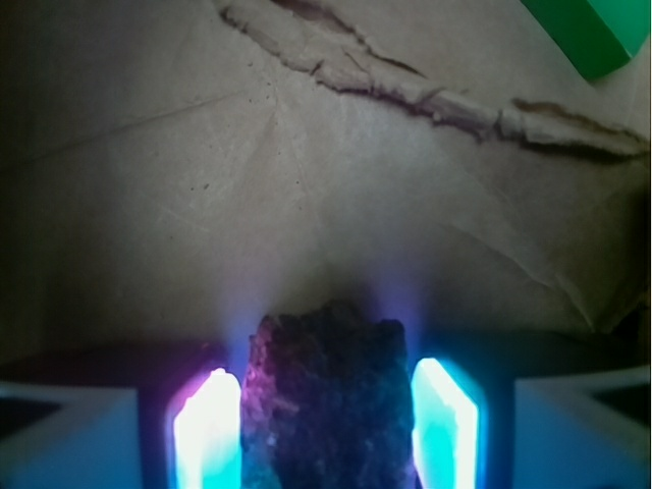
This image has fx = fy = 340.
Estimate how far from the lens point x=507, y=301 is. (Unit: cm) 7.9 centimetres
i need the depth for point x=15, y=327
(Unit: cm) 8.6 centimetres
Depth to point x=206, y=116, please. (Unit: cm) 7.5 centimetres
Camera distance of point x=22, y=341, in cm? 8.7 centimetres
